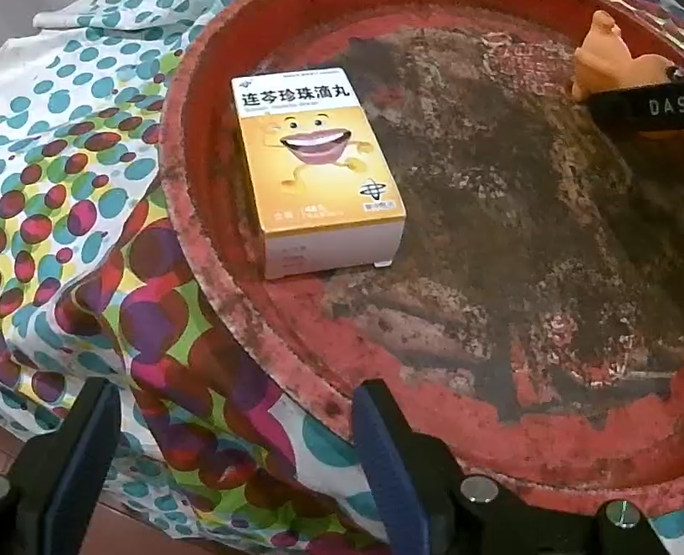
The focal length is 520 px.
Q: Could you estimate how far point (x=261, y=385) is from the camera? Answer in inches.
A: about 7 inches
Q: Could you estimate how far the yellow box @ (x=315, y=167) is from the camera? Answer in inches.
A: about 7 inches
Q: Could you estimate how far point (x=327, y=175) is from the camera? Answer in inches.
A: about 7 inches
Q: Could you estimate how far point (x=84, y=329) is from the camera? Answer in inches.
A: about 8 inches
